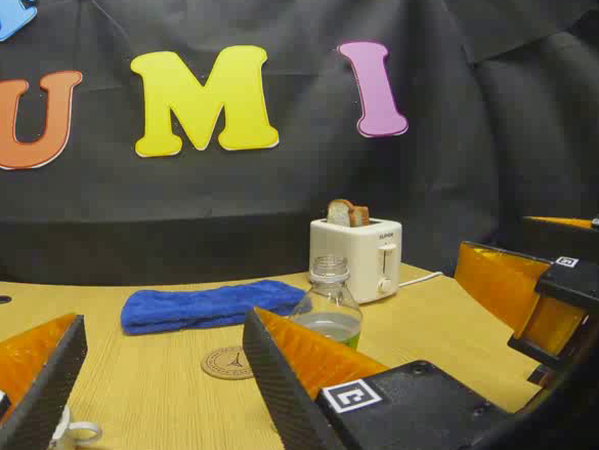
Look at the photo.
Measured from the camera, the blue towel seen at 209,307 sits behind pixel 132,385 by 7.9 inches.
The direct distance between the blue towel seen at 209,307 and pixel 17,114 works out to 27.9 inches.
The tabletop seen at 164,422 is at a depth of 10.2 inches.
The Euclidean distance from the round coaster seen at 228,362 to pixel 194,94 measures 25.1 inches.
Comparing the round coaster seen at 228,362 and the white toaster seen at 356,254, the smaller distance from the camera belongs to the round coaster.
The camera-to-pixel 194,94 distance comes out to 26.6 inches.
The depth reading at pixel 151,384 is 12.8 inches.
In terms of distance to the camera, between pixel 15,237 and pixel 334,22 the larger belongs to pixel 334,22.
